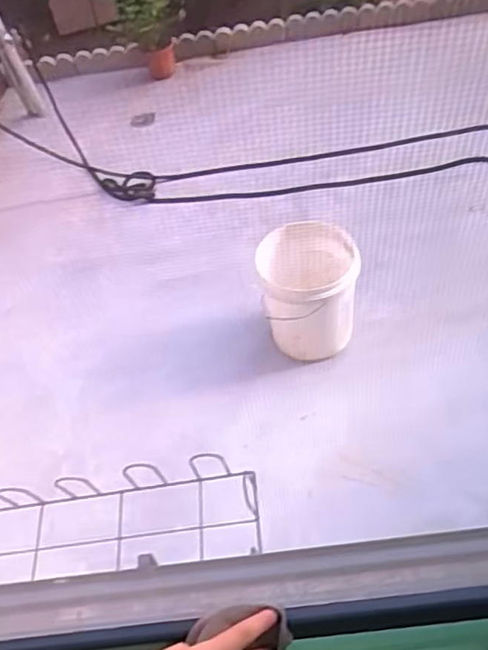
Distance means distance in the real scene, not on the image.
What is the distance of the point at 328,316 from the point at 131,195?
1224 millimetres

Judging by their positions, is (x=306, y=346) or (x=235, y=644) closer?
(x=235, y=644)

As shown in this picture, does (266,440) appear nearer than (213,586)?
No

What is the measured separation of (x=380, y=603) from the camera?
485mm

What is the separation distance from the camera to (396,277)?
225.6 cm

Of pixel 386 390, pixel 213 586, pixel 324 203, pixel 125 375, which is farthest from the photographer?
pixel 324 203

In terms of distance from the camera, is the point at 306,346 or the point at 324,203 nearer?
the point at 306,346

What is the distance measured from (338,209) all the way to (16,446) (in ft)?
5.034

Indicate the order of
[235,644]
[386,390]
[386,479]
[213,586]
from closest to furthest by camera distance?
[235,644]
[213,586]
[386,479]
[386,390]

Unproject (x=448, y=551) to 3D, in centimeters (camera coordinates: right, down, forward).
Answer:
(20.0, 22.1, 57.1)

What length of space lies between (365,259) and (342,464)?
3.082ft

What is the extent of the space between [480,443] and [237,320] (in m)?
0.882

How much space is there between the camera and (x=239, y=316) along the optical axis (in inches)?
82.56

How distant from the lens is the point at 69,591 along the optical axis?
1.954ft

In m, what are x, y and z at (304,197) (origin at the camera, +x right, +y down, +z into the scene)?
(0.249, -0.527, 2.479)

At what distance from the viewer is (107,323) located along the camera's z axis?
225.8 centimetres

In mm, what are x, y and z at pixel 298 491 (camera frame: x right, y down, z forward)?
(153, 471, 1666)

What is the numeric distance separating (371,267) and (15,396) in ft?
4.526

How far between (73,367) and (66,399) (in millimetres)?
153

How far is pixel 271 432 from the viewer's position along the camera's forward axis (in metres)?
1.811

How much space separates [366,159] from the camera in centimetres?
275.7

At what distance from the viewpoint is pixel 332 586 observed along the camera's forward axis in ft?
1.874

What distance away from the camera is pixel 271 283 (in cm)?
173.4
